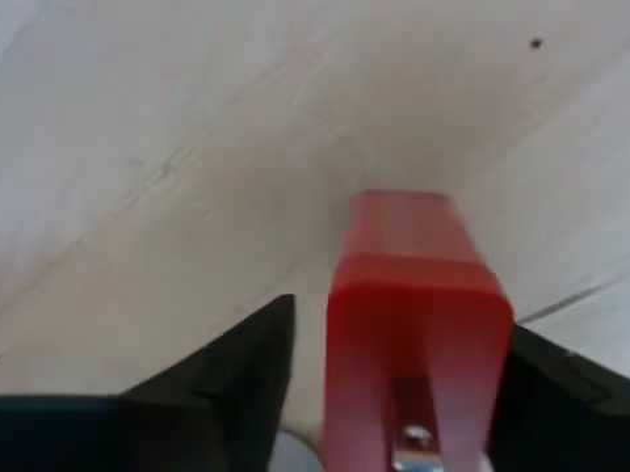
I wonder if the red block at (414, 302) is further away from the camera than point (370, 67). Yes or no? No.
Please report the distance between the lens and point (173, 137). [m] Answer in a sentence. From where the picture was taken, point (173, 137) is about 0.112 m away.
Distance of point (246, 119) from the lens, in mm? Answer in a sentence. In this image, the depth of point (246, 119) is roughly 108 mm.
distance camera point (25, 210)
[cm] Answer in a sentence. Point (25, 210) sits 12.6 cm from the camera.
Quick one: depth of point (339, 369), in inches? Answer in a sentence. In this image, the depth of point (339, 369) is roughly 2.7 in.
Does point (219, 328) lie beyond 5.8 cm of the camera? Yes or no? Yes.
